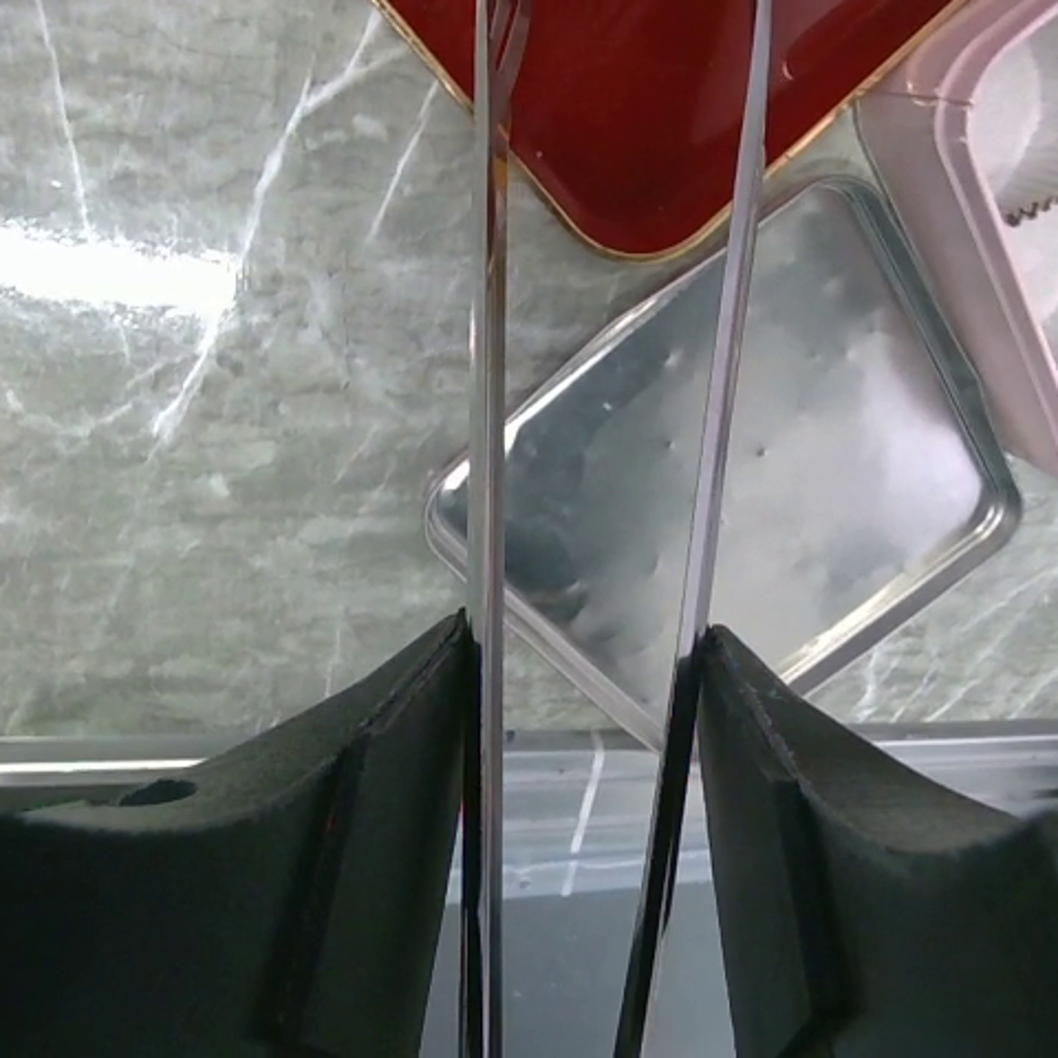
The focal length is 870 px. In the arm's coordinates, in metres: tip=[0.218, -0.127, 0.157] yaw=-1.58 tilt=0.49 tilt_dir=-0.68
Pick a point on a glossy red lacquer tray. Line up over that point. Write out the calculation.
Glossy red lacquer tray: at (627, 104)
Going straight down, the gripper lands at: (461, 373)
Offset right in the picture ≈ 0.052 m
Offset up in the picture ≈ 0.076 m
Picture right, in the arm's axes = (cos(yaw), sin(yaw)) = (cos(-1.58), sin(-1.58)) = (-0.009, -1.000)
Picture up, in the arm's axes = (-sin(yaw), cos(yaw)) = (1.000, -0.009)
Move = offset right · picture right + offset up · picture up = 0.052 · (-0.009, -1.000) + 0.076 · (1.000, -0.009) = (0.076, -0.053) m
New position = tip + move = (0.218, -0.127) + (0.076, -0.053) = (0.294, -0.180) m
Length of the move = √(0.076² + (-0.053)²) = 0.093 m
Already lined up (within 0.02 m)? 0.093 ≥ 0.02, so no
